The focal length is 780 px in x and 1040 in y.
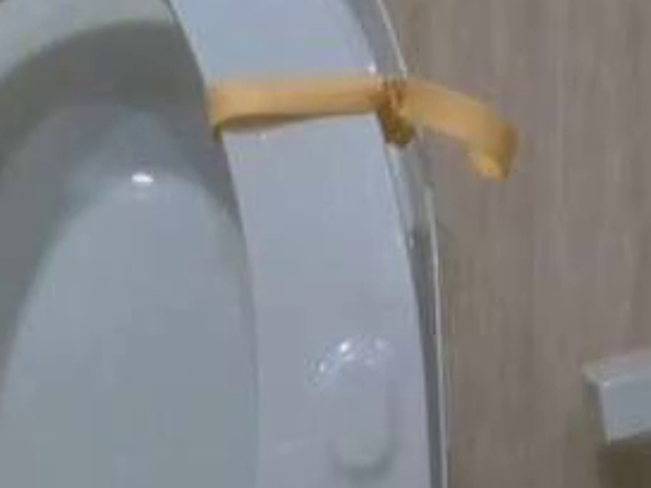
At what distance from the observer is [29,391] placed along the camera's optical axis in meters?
0.464

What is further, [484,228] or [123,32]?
[484,228]

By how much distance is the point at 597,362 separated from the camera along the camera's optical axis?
656mm

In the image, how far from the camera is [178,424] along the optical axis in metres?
0.456

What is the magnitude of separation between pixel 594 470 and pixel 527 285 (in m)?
0.140

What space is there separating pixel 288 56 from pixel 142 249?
0.420 feet

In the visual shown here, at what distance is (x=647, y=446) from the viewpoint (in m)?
0.649

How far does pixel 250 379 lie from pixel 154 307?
64 mm

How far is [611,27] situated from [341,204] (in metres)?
0.422

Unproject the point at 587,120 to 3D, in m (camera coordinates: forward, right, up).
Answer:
(0.687, 0.242, 0.088)

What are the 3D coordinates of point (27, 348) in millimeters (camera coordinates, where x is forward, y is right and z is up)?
(468, -159, -44)

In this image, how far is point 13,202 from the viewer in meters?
0.466

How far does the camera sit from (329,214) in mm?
389

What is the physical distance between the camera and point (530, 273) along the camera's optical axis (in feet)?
2.237

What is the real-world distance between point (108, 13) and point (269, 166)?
0.122 m

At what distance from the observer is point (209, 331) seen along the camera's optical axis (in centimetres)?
46.5

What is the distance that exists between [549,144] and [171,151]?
14.11 inches

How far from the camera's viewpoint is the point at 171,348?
1.529 feet

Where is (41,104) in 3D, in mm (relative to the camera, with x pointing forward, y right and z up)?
(466, -149, 56)
